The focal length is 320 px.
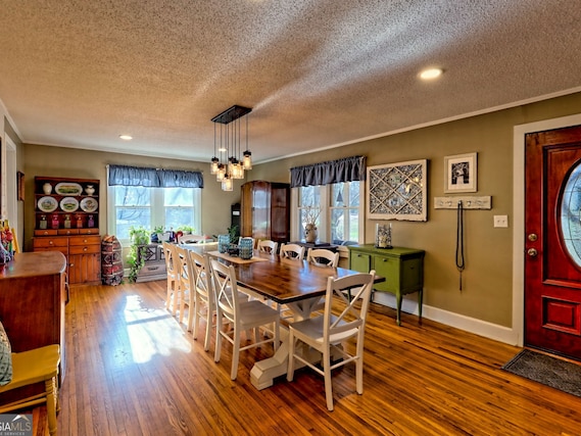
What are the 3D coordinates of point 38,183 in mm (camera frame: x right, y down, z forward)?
(-4238, -584, 5398)

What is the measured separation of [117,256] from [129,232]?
711 millimetres

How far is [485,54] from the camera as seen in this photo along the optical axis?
216 cm

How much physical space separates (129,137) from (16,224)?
2042mm

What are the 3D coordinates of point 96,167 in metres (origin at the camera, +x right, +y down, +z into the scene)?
(-3.55, -0.92, 5.86)

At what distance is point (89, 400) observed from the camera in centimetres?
225

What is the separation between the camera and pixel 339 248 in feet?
16.4

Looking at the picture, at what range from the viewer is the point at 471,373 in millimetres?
2619

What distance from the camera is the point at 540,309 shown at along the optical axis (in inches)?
119

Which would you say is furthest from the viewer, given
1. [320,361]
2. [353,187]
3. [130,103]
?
[353,187]

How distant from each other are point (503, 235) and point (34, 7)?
161 inches

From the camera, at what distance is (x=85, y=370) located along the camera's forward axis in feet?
8.71

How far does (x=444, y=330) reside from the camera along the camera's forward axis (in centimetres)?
355

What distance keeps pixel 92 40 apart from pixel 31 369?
6.57ft

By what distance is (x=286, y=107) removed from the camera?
10.8 ft

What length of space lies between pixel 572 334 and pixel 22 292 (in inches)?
174

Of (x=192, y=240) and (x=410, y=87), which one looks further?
(x=192, y=240)

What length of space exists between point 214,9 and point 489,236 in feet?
10.8

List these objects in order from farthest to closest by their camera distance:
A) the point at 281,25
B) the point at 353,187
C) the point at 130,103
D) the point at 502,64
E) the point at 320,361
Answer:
the point at 353,187 > the point at 130,103 > the point at 320,361 > the point at 502,64 > the point at 281,25

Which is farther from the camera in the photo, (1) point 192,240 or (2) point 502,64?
(1) point 192,240

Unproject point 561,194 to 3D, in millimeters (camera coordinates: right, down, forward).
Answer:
(2495, -217, 2900)

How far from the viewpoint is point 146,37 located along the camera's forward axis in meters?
1.98

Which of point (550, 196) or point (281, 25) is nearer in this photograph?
point (281, 25)
